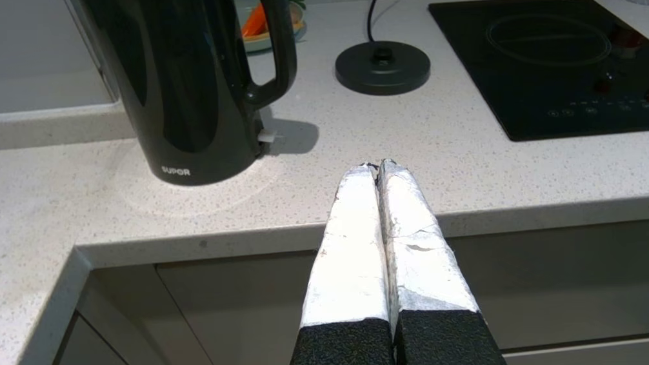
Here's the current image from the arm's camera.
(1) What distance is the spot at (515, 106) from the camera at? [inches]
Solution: 20.2 inches from the camera.
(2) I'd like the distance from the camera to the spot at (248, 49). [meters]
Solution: Around 0.675 meters.
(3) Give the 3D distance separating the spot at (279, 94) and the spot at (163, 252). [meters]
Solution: That's roughly 0.196 meters.
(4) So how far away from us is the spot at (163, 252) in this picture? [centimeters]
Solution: Estimated at 42.1 centimeters.
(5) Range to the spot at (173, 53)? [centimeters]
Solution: The camera is 35.9 centimeters from the spot at (173, 53).
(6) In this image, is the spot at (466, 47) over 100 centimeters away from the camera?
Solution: no
